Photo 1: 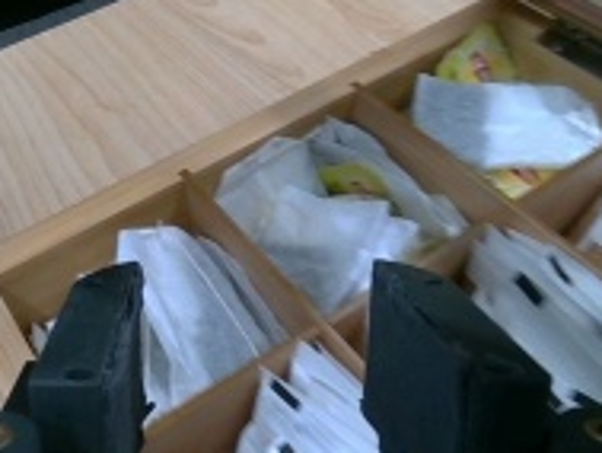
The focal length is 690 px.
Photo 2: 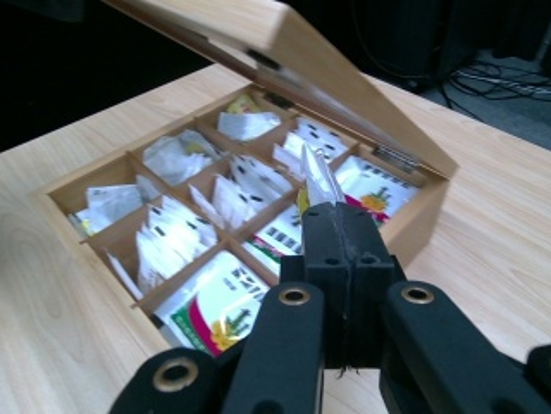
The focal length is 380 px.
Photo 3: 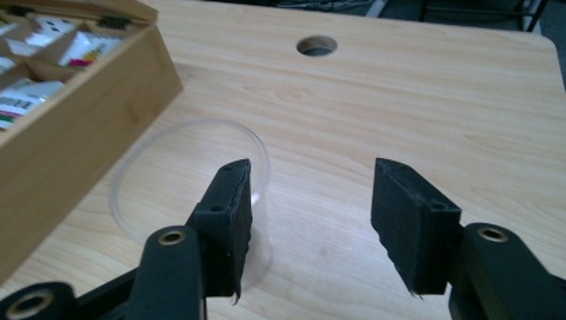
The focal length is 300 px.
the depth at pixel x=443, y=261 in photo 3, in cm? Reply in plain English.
The depth at pixel x=443, y=261 in photo 3 is 7.2 cm.
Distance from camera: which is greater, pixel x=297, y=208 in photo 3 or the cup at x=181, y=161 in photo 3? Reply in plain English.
Of the pair pixel x=297, y=208 in photo 3 and the cup at x=181, y=161 in photo 3, the one farther out is the cup at x=181, y=161 in photo 3.
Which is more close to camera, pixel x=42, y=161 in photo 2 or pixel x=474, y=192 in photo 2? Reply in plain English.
Of pixel x=474, y=192 in photo 2 and pixel x=42, y=161 in photo 2, the one nearer the lens is pixel x=474, y=192 in photo 2.
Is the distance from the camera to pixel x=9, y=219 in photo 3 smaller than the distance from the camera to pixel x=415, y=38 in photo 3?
Yes.
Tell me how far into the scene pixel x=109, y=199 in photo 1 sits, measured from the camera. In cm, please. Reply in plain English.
The distance between the lens and pixel x=109, y=199 in photo 1 is 21.1 cm.
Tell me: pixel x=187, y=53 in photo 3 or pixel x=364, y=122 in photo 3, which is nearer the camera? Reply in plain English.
Weighing pixel x=187, y=53 in photo 3 against pixel x=364, y=122 in photo 3 for camera distance, the nearer is pixel x=364, y=122 in photo 3.
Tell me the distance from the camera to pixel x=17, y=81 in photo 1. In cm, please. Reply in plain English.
Looking through the camera, pixel x=17, y=81 in photo 1 is about 36.7 cm away.
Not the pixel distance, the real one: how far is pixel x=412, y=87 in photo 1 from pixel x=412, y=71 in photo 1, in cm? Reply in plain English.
distance from pixel x=412, y=87 in photo 1 to pixel x=412, y=71 in photo 1 is roughly 0.6 cm
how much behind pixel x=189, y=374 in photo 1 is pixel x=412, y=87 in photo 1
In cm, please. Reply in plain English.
Subtracting the depth of pixel x=189, y=374 in photo 1 from that of pixel x=412, y=87 in photo 1 gives 8.2 cm.
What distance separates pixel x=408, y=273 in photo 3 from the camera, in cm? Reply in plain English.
Looking through the camera, pixel x=408, y=273 in photo 3 is about 7.8 cm away.
